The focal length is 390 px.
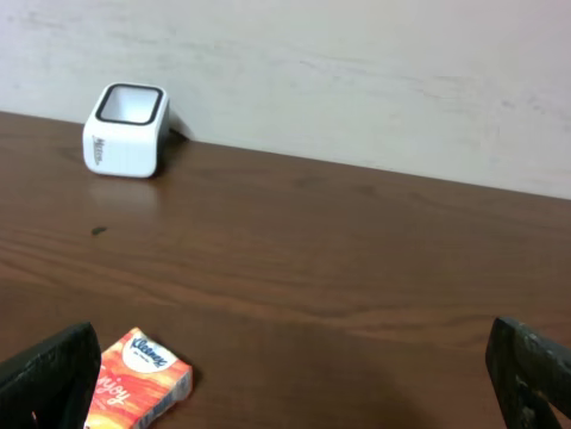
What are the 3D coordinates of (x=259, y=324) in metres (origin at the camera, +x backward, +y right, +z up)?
(-0.311, -0.021, -0.088)

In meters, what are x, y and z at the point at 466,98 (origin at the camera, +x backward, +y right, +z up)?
(-0.532, 0.252, 0.161)

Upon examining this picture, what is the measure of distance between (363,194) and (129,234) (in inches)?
11.83

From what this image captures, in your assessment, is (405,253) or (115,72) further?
(115,72)

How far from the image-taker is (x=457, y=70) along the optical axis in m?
0.515

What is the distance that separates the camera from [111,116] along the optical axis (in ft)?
1.573

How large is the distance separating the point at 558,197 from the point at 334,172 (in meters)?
0.351

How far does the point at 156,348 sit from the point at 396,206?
1.184 ft

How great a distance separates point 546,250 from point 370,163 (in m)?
0.258

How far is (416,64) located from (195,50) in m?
0.306

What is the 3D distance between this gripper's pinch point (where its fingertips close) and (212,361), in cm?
20.1

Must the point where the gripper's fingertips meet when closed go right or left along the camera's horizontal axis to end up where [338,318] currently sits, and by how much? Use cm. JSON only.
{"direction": "right", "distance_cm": 4.5}

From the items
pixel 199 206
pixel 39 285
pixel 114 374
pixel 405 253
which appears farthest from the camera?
pixel 199 206

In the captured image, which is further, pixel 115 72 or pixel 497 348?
pixel 115 72

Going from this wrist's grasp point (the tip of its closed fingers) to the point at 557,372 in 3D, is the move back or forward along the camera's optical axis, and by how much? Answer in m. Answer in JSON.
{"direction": "back", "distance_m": 0.024}

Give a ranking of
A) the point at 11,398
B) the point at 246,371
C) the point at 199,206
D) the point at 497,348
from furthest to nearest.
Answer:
the point at 199,206
the point at 246,371
the point at 497,348
the point at 11,398

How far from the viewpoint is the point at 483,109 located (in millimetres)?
537

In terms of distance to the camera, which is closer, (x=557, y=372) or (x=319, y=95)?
(x=557, y=372)

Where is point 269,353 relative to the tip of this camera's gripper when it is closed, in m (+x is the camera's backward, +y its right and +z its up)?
(-0.193, -0.012, -0.069)

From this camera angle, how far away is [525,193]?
1.946 feet

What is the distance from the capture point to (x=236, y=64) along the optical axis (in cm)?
54.3

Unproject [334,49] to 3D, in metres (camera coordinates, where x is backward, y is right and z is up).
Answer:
(-0.519, 0.067, 0.223)

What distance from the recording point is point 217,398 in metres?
0.253

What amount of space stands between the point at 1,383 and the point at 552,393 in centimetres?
9.9

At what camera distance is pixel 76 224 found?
39.1 centimetres

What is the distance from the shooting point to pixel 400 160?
0.587 m

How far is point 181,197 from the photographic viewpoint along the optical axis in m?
0.462
